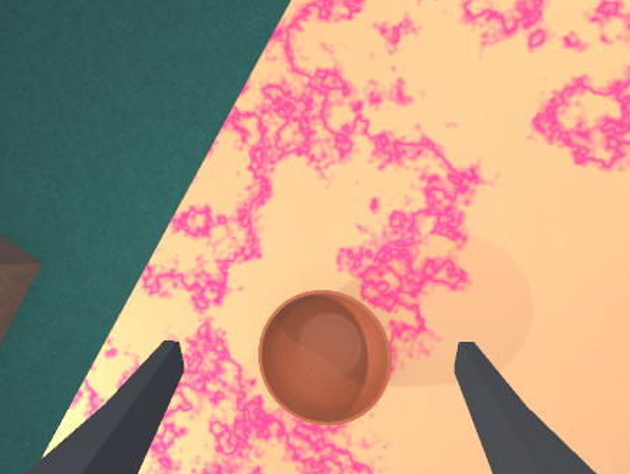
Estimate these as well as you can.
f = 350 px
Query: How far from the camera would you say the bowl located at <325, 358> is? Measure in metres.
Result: 0.33 m from the camera.
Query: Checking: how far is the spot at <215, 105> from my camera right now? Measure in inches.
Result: I'd say 43 in.
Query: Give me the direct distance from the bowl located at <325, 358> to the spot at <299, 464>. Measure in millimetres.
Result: Looks like 107 mm.
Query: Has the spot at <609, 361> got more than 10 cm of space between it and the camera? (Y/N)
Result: Y.
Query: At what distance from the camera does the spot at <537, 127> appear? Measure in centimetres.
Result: 30 cm or so.
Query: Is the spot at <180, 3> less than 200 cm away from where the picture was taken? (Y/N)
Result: Y.
